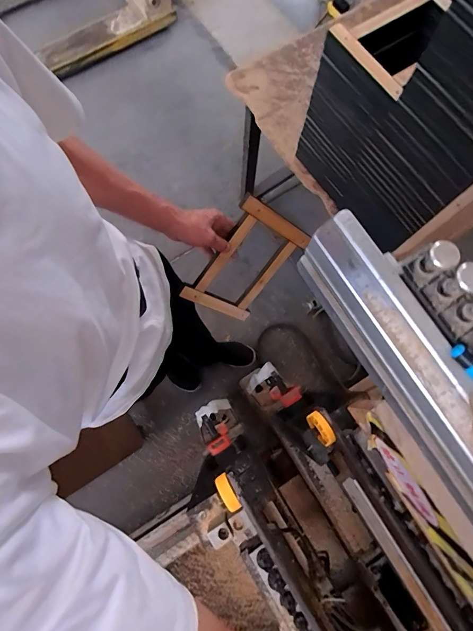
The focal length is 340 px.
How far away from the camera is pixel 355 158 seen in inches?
29.42

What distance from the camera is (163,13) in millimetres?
2176

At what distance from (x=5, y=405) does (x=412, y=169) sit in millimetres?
708

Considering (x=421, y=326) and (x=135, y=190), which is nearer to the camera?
(x=421, y=326)

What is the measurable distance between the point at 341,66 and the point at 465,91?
258mm

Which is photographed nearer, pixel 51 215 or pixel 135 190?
pixel 51 215

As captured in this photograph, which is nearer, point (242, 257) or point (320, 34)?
point (320, 34)

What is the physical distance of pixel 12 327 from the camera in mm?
201

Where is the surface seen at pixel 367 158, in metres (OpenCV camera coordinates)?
(0.278, -0.333, 0.717)

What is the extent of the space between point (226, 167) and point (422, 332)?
6.114 ft

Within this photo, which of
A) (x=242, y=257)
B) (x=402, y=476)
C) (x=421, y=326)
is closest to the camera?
(x=421, y=326)

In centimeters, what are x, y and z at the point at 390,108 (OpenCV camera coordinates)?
(26.9, -36.2, 59.1)

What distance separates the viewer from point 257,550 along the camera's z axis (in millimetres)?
548

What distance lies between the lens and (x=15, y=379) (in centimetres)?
21.1

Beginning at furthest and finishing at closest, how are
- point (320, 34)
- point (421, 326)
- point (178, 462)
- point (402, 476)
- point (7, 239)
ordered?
point (178, 462) → point (320, 34) → point (402, 476) → point (421, 326) → point (7, 239)

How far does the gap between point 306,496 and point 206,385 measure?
23.69 inches

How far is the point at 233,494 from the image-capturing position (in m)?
0.451

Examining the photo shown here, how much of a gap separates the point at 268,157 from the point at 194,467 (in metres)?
1.499

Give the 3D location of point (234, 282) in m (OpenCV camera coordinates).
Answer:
(-0.009, -0.162, 1.678)

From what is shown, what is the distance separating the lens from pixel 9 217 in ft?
0.668

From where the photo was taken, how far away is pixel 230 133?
194.6 centimetres

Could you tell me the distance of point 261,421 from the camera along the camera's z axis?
1.377m

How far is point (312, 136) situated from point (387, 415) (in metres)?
0.732
